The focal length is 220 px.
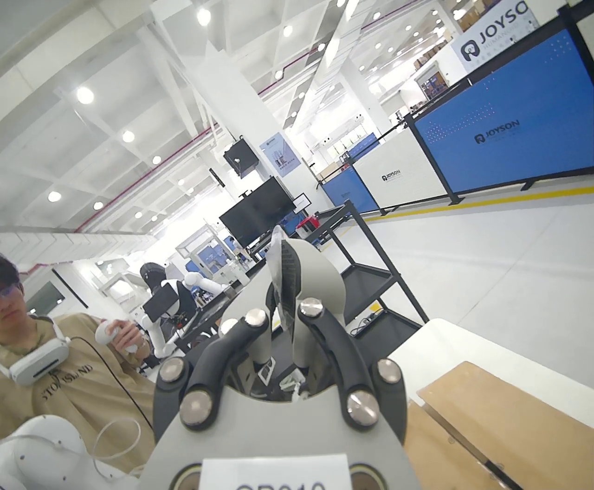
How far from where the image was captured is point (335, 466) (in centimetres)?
4.6

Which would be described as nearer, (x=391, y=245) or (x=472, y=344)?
(x=472, y=344)

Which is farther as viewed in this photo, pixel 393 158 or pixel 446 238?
pixel 393 158

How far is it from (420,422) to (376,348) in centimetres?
79.0

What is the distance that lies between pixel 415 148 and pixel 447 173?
1.505 ft

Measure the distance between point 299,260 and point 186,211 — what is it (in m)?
6.041

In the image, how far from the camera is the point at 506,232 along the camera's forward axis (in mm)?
1632

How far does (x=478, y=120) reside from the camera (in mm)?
1826

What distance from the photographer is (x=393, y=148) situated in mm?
2766

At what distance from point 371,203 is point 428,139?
148.0 centimetres

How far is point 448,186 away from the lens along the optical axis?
2432 mm

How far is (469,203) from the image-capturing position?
232.5 cm

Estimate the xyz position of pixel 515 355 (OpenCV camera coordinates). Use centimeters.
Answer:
(51.3, 26.4, 48.5)

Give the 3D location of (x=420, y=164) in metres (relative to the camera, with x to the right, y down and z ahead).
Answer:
(1.476, -0.909, 2.577)

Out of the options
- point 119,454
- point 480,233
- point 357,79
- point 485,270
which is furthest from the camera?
point 357,79

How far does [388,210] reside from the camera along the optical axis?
365.9 centimetres

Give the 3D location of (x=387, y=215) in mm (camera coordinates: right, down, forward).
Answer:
(1456, -406, 3527)

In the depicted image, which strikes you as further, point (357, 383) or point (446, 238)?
point (446, 238)

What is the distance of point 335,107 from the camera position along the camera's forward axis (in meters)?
5.434

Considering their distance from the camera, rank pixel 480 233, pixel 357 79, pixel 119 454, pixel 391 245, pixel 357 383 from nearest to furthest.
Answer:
1. pixel 357 383
2. pixel 119 454
3. pixel 480 233
4. pixel 391 245
5. pixel 357 79

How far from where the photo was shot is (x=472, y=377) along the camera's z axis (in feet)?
1.199

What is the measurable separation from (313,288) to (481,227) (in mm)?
2386

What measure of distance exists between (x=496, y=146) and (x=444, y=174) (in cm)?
58.4
